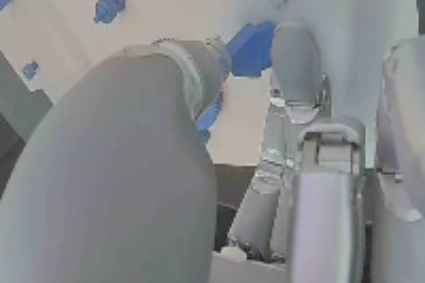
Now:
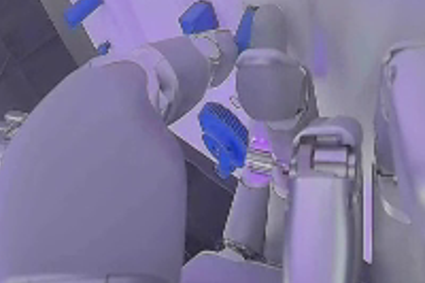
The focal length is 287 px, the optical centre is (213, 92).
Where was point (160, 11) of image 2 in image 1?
out of view
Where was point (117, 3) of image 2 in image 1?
out of view
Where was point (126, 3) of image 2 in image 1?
out of view
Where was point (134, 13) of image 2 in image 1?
out of view
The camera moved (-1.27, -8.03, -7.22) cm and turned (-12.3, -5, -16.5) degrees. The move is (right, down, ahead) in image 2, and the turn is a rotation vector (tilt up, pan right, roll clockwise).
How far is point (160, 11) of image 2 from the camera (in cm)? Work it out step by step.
Match in image 1: out of view, so can't triangulate
Estimated depth ≈ 21.7 cm
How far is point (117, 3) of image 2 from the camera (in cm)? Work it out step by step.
Match in image 1: out of view, so can't triangulate
Estimated depth ≈ 25.5 cm
